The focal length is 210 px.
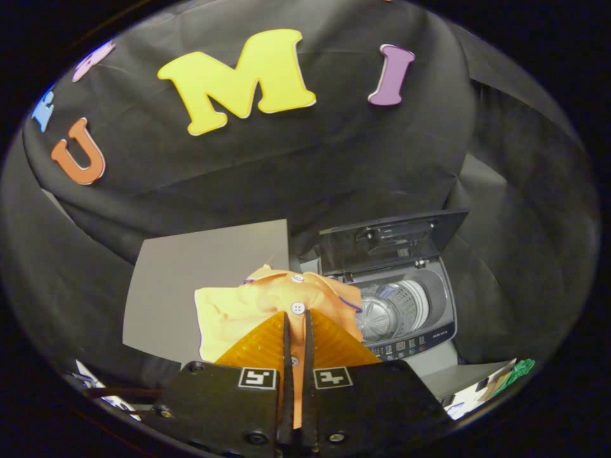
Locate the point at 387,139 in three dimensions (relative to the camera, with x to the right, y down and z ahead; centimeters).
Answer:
(29.4, -36.7, 62.6)

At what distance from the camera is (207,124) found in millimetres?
435

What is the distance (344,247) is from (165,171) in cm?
61.4

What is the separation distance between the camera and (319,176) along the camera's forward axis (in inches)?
28.65

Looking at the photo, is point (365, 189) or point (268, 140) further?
point (365, 189)

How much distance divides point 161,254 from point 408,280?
70.1 centimetres

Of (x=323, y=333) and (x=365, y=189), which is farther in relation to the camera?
(x=365, y=189)

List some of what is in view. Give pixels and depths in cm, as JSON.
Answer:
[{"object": "shiny drum", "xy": [396, 308], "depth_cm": 59.6}, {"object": "grey table", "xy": [186, 285], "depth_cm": 31.0}, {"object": "small top-loading washing machine", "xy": [422, 337], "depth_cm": 42.7}]

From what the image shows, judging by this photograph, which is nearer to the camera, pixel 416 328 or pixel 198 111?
pixel 198 111

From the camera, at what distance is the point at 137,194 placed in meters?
0.579

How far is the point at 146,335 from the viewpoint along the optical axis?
9.28 inches

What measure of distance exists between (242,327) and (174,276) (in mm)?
289

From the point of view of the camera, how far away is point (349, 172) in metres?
0.741

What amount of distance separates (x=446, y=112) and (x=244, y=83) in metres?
0.653

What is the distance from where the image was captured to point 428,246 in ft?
1.594

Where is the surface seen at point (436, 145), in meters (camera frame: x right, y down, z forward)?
(0.500, -0.364, 0.599)

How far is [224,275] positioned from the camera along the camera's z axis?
0.323m

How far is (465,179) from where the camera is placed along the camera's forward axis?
61.2cm
